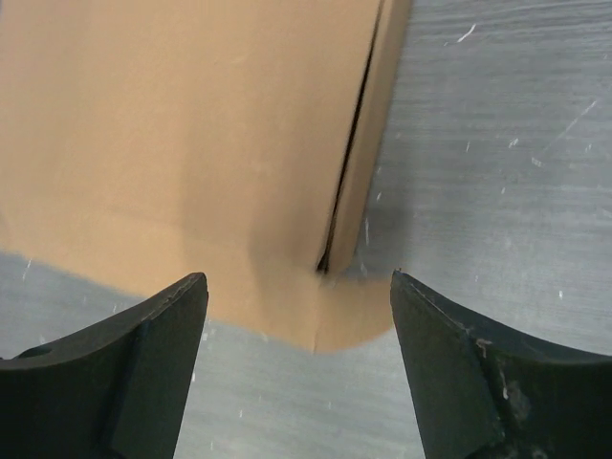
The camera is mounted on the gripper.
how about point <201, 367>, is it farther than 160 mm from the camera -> Yep.
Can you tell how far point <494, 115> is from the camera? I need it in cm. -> Approx. 22.8 cm.
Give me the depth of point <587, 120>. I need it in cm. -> Approx. 21.5 cm.
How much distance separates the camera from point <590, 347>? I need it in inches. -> Approx. 8.8 in.
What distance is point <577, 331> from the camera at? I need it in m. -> Approx. 0.225 m.
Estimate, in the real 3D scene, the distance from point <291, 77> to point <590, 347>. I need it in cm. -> Approx. 23.6 cm.
